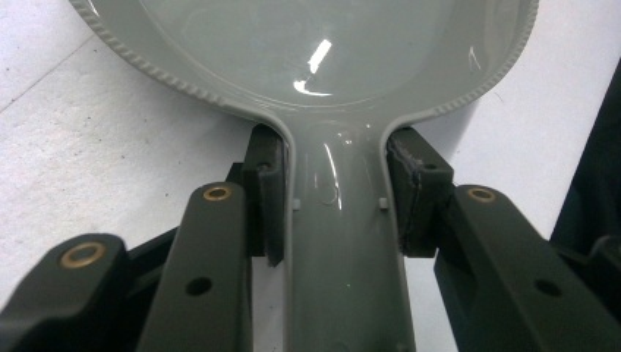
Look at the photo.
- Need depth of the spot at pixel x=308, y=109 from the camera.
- 11.7 centimeters
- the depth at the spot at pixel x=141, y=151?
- 11.3 centimeters
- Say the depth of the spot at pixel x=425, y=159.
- 8.4 centimeters
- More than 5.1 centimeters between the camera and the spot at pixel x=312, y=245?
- Yes
